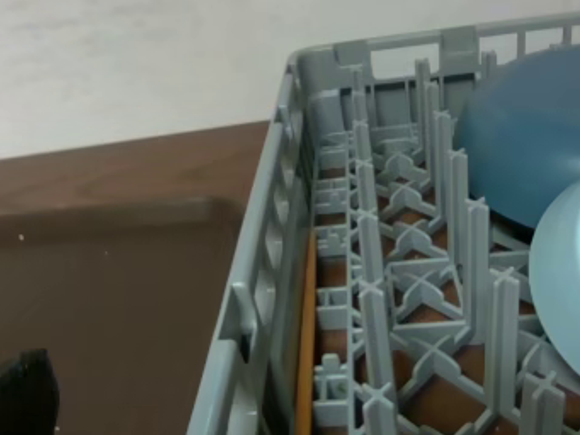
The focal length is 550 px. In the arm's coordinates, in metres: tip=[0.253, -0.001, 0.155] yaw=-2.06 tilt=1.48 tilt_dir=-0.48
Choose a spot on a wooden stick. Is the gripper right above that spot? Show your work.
Wooden stick: pixel (308, 381)
Spot straight below the gripper: below the image
Gap right in the image: about -0.029 m
Gap up in the image: about 0.129 m
Image right, in the arm's axes = (cos(yaw), sin(yaw)) = (cos(-2.06), sin(-2.06)) = (-0.470, -0.883)
Image up, in the arm's axes = (-sin(yaw), cos(yaw)) = (0.883, -0.470)
Move = gap right * image right + gap up * image up = -0.029 * (-0.470, -0.883) + 0.129 * (0.883, -0.470) = (0.128, -0.035) m
Target = tip + move = (0.253, -0.001) + (0.128, -0.035) = (0.381, -0.036) m
Distance to move = sqrt(0.128^2 + (-0.035)^2) = 0.133 m
Lined up (within 0.02 m)? 0.133 >= 0.02, so no
